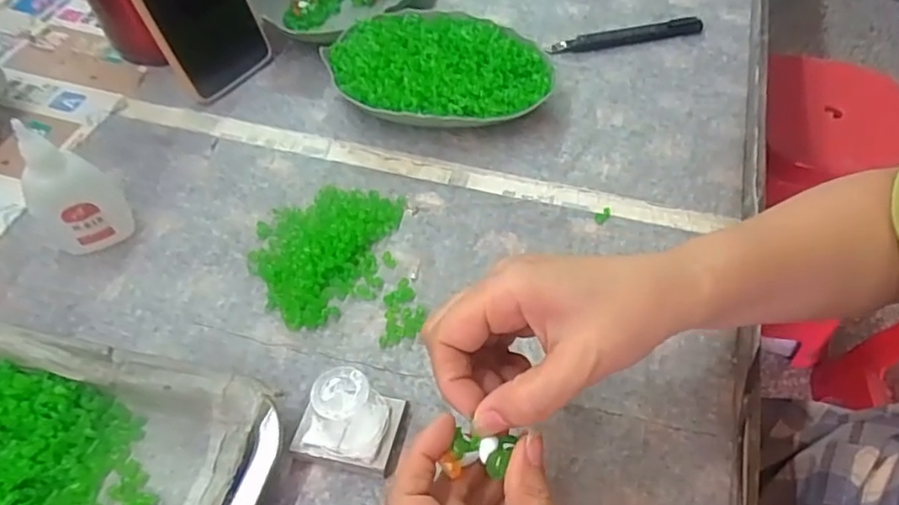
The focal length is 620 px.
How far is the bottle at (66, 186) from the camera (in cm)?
36.2
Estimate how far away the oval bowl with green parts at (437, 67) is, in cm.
47.8
